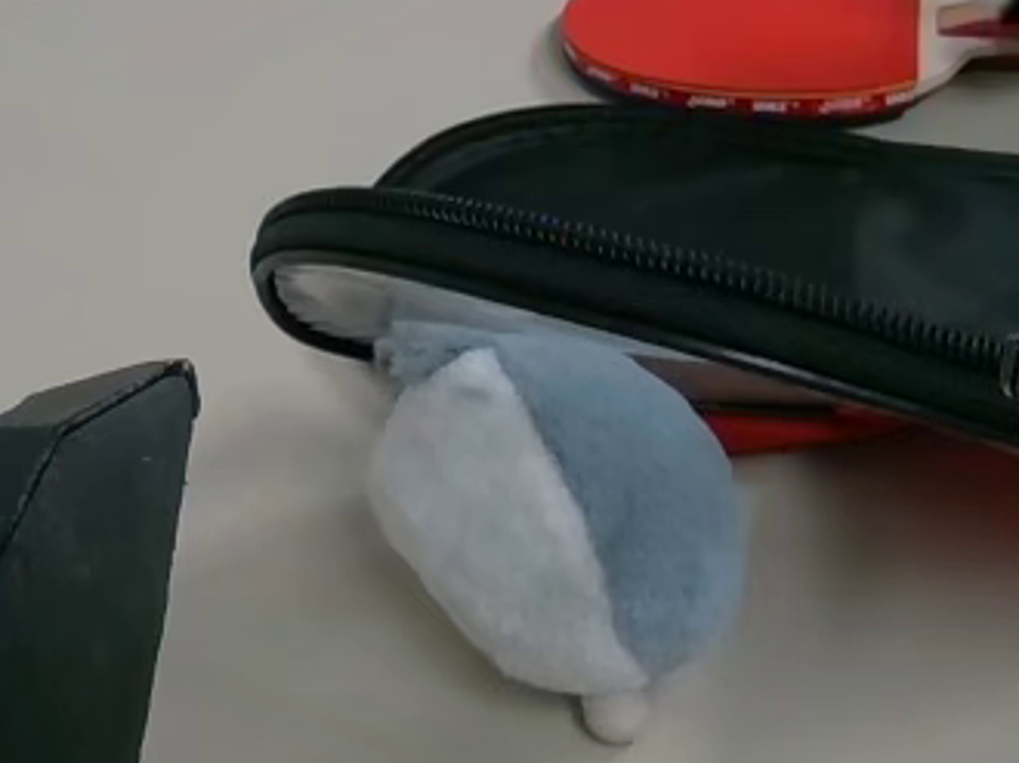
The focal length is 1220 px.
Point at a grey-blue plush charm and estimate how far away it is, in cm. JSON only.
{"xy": [551, 483], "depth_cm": 22.2}
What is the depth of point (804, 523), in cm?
27.6
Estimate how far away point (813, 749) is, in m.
0.233
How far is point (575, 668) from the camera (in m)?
0.227
